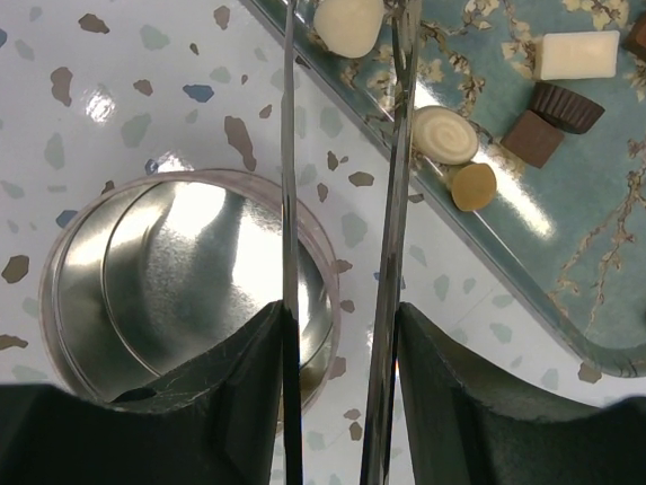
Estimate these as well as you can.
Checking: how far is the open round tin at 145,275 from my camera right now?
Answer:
25.7 cm
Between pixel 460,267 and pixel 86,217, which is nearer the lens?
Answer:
pixel 86,217
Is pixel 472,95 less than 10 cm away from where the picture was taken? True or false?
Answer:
false
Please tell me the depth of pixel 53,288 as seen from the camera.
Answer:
20.5 cm
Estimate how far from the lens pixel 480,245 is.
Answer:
24.7 cm
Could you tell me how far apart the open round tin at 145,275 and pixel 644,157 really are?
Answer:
28.6 cm
